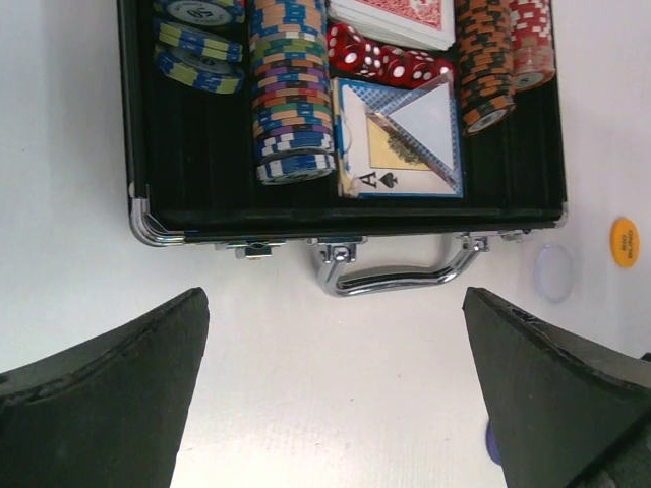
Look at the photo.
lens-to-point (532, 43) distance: 0.30 m
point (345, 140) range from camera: 0.24 m
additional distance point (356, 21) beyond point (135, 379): 0.14 m
